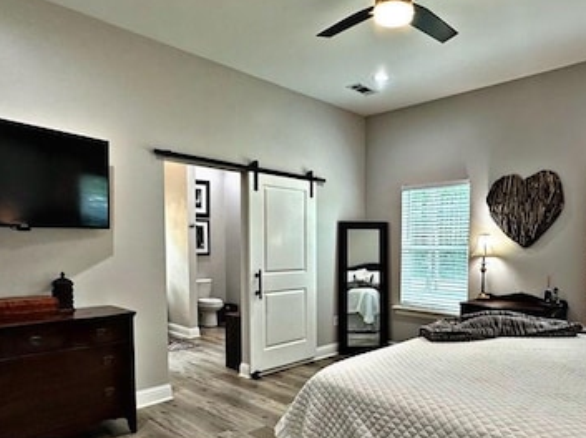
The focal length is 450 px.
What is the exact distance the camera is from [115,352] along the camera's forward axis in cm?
317

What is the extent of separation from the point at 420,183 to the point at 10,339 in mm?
3996

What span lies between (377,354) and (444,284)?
2.75 metres

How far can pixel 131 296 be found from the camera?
3.73 m

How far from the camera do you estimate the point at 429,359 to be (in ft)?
7.25

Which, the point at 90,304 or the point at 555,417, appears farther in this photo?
the point at 90,304

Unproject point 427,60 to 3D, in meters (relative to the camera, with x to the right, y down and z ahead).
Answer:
(1.19, -1.35, 3.94)

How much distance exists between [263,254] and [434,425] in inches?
122

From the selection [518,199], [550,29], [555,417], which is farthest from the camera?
[518,199]

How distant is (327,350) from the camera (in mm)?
5176

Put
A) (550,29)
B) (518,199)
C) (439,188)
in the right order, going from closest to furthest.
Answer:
1. (550,29)
2. (518,199)
3. (439,188)

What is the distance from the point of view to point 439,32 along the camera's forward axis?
2.85 m

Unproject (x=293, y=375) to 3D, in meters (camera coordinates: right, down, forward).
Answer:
(0.02, 1.60, 4.44)

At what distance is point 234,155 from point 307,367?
232cm

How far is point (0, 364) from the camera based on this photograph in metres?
2.74

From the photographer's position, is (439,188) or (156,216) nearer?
(156,216)

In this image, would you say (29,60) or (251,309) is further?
(251,309)

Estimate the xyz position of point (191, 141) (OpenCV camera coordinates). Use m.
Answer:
(-0.83, -0.63, 4.12)

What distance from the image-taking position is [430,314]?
15.9 feet

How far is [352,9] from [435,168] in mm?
2189

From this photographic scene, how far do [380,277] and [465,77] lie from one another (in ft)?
7.91

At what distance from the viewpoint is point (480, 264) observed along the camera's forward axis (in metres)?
4.42

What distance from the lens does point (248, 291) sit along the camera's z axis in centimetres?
446
